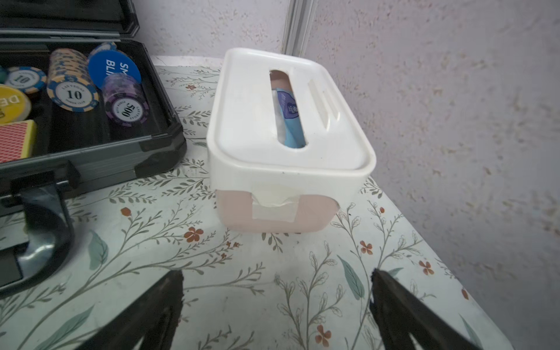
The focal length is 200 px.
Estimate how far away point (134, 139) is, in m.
0.162
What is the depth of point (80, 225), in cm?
16.0
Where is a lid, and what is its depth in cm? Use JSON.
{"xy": [242, 131], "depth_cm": 14.1}
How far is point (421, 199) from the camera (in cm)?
27.0
